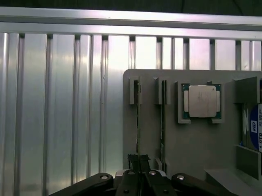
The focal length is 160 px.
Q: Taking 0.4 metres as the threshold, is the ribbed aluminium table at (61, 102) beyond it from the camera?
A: no
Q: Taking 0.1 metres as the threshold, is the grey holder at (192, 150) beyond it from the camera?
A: yes
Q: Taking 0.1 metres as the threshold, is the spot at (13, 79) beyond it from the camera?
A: yes
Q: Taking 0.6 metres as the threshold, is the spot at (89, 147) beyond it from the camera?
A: no
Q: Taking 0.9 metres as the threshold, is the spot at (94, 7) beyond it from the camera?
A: yes
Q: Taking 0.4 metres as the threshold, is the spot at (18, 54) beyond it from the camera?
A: no
